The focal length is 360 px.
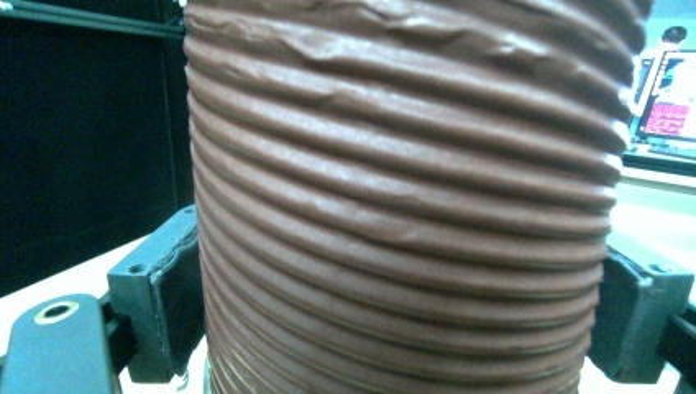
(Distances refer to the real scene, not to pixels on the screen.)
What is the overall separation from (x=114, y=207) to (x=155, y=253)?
4.576 feet

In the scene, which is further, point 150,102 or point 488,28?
point 150,102

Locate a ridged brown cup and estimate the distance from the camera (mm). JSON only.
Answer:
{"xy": [402, 204], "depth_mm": 46}

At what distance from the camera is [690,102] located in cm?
150.7

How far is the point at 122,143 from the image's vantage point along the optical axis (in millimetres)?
1210

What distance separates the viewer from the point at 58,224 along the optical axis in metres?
1.07

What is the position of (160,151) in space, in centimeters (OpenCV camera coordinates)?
(-71.2, -17.0, 135.3)

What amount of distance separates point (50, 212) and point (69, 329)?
4.229 feet

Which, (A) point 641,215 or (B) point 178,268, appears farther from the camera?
(A) point 641,215

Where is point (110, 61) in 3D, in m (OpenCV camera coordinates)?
(-0.743, -0.424, 1.113)

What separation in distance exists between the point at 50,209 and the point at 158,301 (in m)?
1.29

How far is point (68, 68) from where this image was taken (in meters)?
1.01

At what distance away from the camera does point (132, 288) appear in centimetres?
6.4

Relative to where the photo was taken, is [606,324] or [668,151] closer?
[606,324]

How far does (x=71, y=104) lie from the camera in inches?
40.90

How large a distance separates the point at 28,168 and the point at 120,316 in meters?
1.23

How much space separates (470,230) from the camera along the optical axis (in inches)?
1.86

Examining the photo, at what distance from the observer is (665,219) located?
1.30 meters
